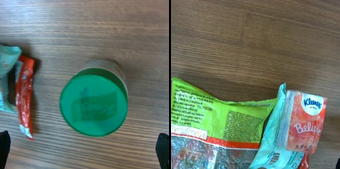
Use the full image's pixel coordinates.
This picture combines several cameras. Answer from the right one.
Width-wise, the orange tissue pack near 305,120 comes in at 5.4cm.
The estimated distance from the orange tissue pack near 305,120 to the green snack bag near 210,150 is 12.6cm.
